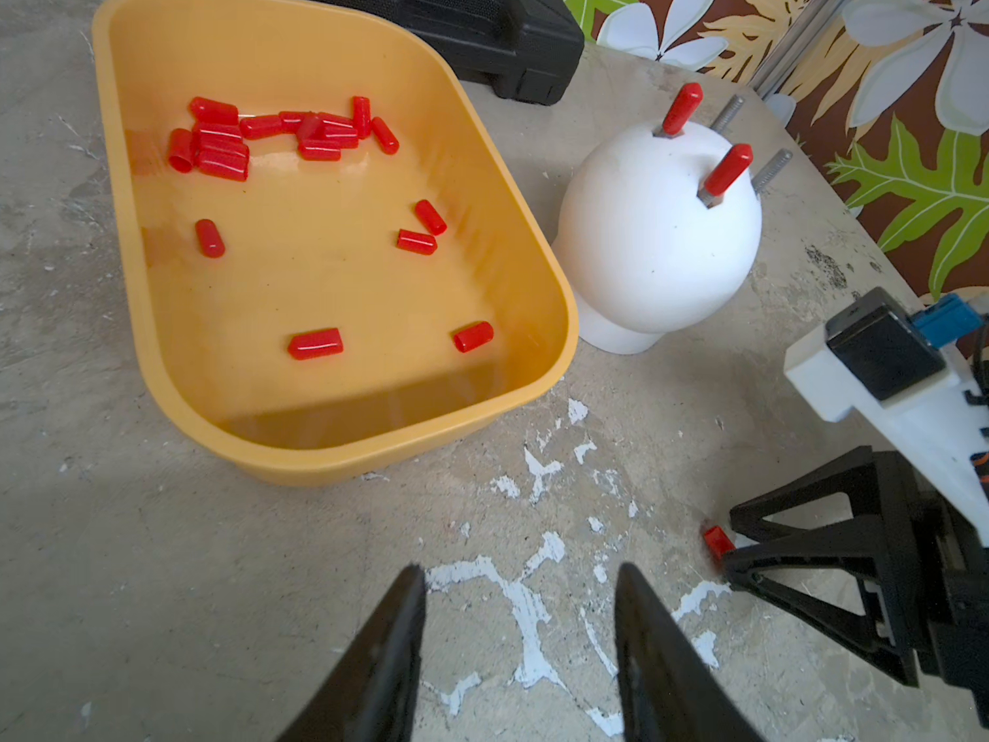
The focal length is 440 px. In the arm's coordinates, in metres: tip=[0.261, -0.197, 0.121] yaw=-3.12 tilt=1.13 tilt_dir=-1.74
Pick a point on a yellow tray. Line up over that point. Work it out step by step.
Yellow tray: pixel (309, 421)
Spot straight below the gripper: (422, 633)
Error right in the picture ≈ -0.062 m
Error up in the picture ≈ 0.073 m
Picture right, in the arm's axes = (cos(yaw), sin(yaw)) = (cos(-3.12), sin(-3.12)) = (-1.000, -0.022)
Picture up, in the arm's axes = (-sin(yaw), cos(yaw)) = (0.022, -1.000)
Move = error right × picture right + error up × picture up = -0.062 × (-1.000, -0.022) + 0.073 × (0.022, -1.000) = (0.064, -0.072) m
Goal = tip + move = (0.261, -0.197) + (0.064, -0.072) = (0.325, -0.269) m
Length of the move = √(0.064² + (-0.072)²) = 0.096 m
Lined up to begin with (within 0.02 m)? 0.096 ≥ 0.02, so no
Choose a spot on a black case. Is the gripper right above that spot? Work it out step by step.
Black case: pixel (484, 8)
Spot straight below the gripper: (422, 633)
Error right in the picture ≈ -0.018 m (as if seen from straight overhead; perspective puts the point's pixel right of the landing spot)
Error up in the picture ≈ 0.401 m
Picture right, in the arm's axes = (cos(yaw), sin(yaw)) = (cos(-3.12), sin(-3.12)) = (-1.000, -0.022)
Picture up, in the arm's axes = (-sin(yaw), cos(yaw)) = (0.022, -1.000)
Move = error right × picture right + error up × picture up = -0.018 × (-1.000, -0.022) + 0.401 × (0.022, -1.000) = (0.027, -0.401) m
Goal = tip + move = (0.261, -0.197) + (0.027, -0.401) = (0.288, -0.598) m
Length of the move = √(0.027² + (-0.401)²) = 0.402 m
Lined up (within 0.02 m)? 0.402 ≥ 0.02, so no
